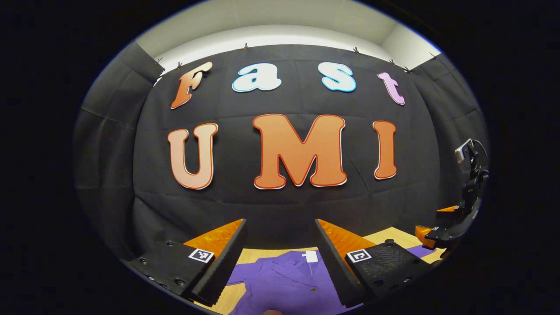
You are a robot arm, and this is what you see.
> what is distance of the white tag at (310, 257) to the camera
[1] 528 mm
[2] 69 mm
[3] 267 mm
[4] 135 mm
1
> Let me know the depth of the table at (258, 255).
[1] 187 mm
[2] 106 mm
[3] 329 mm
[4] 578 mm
4
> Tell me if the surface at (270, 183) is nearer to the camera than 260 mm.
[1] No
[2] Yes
1
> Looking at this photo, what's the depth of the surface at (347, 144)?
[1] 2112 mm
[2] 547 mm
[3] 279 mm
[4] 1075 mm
2
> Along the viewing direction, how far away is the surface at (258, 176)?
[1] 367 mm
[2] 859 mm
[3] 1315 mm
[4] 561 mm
4
